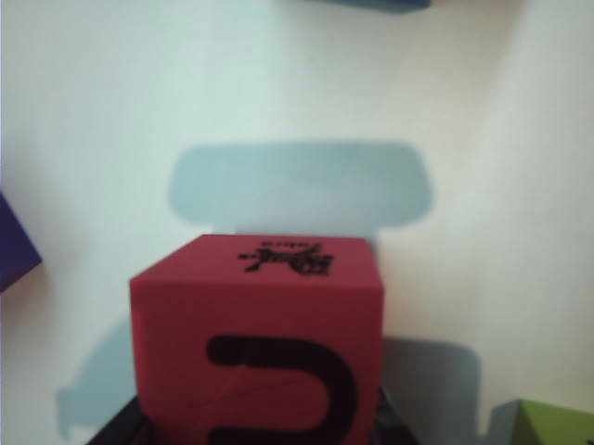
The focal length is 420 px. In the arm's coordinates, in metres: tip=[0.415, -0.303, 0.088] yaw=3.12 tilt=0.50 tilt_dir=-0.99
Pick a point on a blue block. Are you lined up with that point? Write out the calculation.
Blue block: pixel (19, 257)
Spot straight below the gripper: (263, 392)
Offset right in the image ~ -0.108 m
Offset up in the image ~ 0.017 m
Image right, in the arm's axes = (cos(yaw), sin(yaw)) = (cos(3.12), sin(3.12)) = (-1.000, 0.022)
Image up, in the arm's axes = (-sin(yaw), cos(yaw)) = (-0.022, -1.000)
Move = offset right * image right + offset up * image up = -0.108 * (-1.000, 0.022) + 0.017 * (-0.022, -1.000) = (0.108, -0.019) m
New position = tip + move = (0.415, -0.303) + (0.108, -0.019) = (0.523, -0.322) m
Distance to move = sqrt(0.108**2 + (-0.019)**2) = 0.110 m
Lined up (within 0.02 m)? 0.110 >= 0.02, so no
